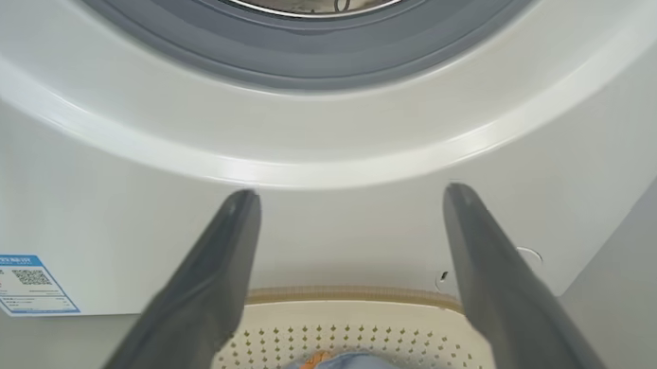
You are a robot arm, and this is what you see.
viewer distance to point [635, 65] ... 27 centimetres
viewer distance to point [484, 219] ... 9 centimetres
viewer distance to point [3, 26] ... 26 centimetres
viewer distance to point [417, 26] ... 28 centimetres
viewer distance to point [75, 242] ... 39 centimetres
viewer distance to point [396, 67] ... 29 centimetres
